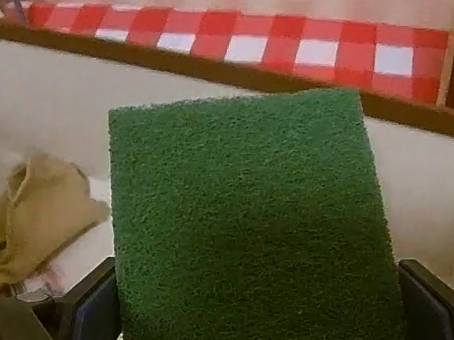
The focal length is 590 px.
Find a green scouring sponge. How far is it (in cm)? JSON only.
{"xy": [262, 311], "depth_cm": 11.9}
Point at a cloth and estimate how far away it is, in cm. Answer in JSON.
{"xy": [44, 208], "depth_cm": 31.1}
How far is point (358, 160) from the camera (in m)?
0.14
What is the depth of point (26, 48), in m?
0.27
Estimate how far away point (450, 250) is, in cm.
25.5
